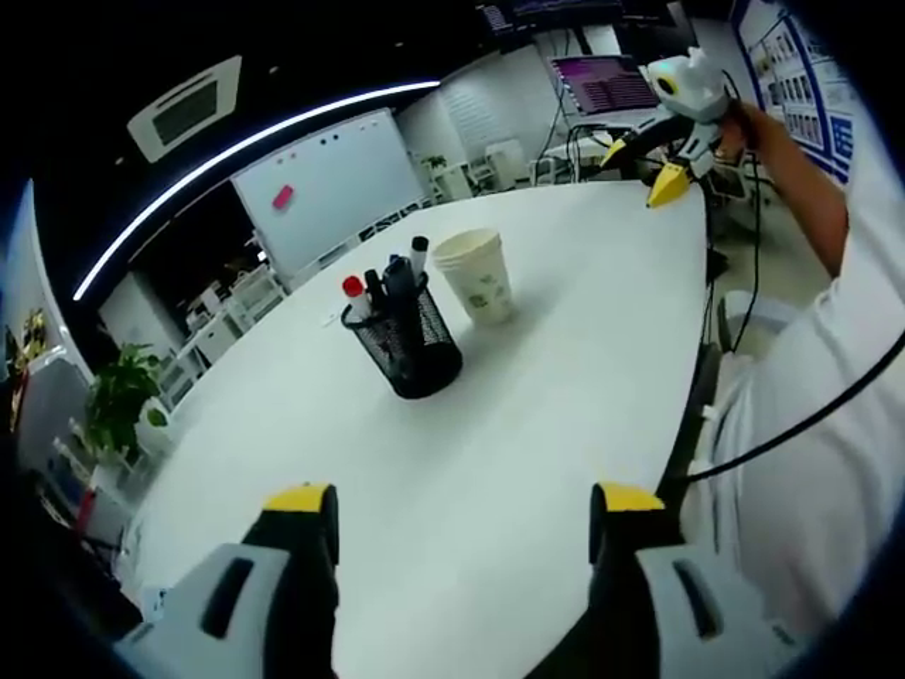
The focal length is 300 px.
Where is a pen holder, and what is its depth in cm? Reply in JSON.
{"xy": [406, 338], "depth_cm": 25.1}
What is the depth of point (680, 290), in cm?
25.4
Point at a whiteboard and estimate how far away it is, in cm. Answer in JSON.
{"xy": [349, 176], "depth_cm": 121.4}
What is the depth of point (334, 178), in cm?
116.9
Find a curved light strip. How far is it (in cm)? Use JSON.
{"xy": [328, 106], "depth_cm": 293.1}
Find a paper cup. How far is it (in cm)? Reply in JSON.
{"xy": [470, 258], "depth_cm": 27.7}
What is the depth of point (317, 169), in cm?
110.0
